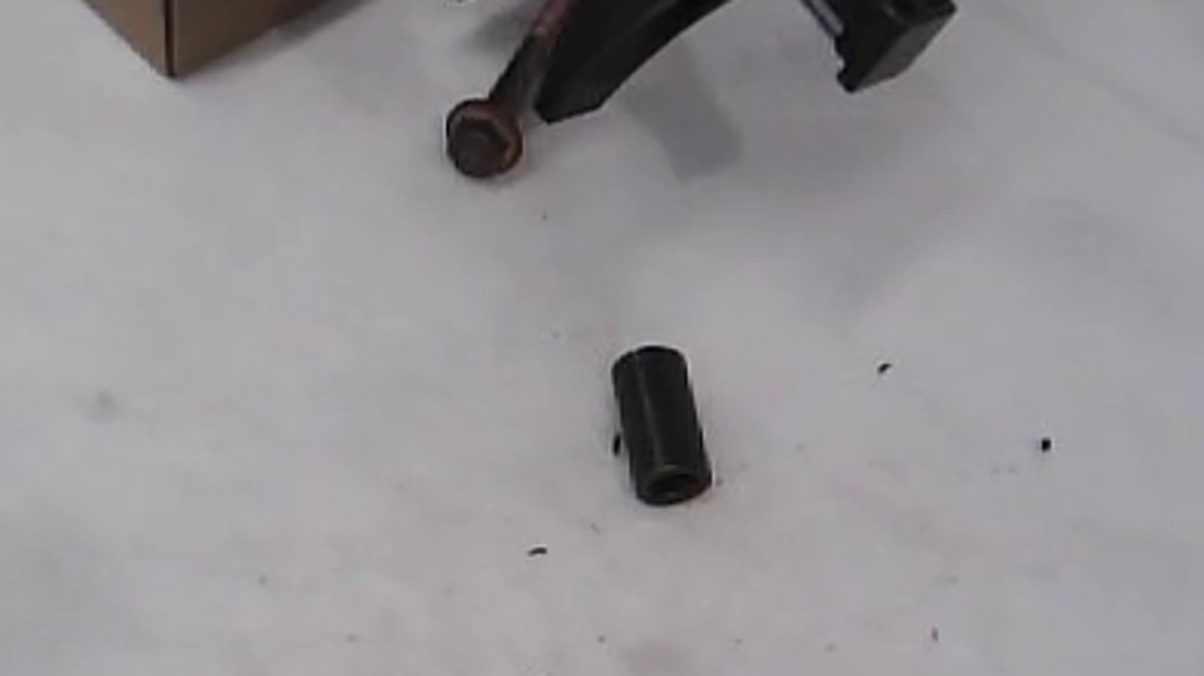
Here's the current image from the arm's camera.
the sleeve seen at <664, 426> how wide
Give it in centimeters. 1.9 centimeters
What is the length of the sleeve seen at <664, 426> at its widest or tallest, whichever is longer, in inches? 1.4 inches
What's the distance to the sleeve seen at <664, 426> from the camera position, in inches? 13.3 inches
